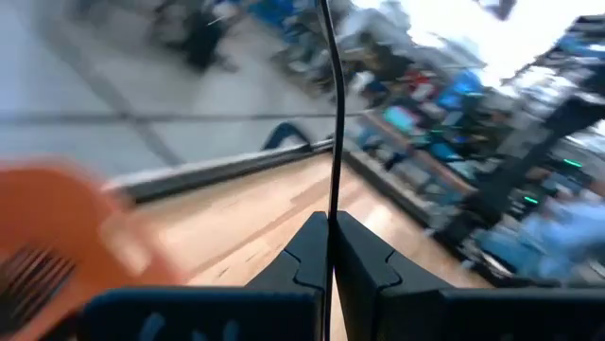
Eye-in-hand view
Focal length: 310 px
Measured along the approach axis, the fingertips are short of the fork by 3.0 inches.
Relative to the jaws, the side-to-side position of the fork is 7.7 inches left.
